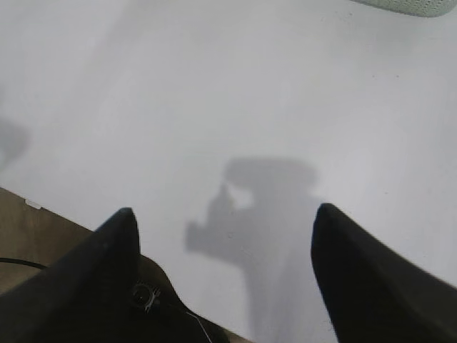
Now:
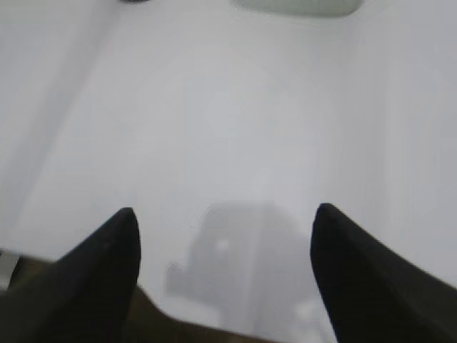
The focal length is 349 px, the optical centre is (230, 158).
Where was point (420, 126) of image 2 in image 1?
out of view
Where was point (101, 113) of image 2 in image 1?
[144, 90]
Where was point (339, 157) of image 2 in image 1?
[387, 184]
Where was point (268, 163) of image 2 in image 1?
[308, 176]
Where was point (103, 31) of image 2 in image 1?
out of view
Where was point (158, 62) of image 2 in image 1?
[209, 42]
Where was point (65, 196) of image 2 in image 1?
[97, 172]
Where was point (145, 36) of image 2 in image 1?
[200, 10]
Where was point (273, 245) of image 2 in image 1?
[300, 265]
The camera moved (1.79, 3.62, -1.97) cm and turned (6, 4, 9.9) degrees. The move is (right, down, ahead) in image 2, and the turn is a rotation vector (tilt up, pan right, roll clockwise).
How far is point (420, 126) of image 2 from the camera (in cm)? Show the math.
Same point in image 1: out of view, so can't triangulate
Depth by eye ≈ 36.0 cm
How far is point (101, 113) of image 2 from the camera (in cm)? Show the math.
Same point in image 1: (144, 90)
Lens distortion: small
Corrected for the turn = (144, 90) rotated by (-6, -4, -9.9) degrees = (112, 144)
Disparity in y = 144 − 113 = 31 px
Pixels from centre = 144 − 158 = -14 px
Depth = (focal length × move down − pixels from centre × move ahead) / disparity = (349 × 3.62 − (-14) × (-1.97)) / 31 = (1263.38 − 27.58) / 31 = 1235.8 / 31 = 39.9 cm
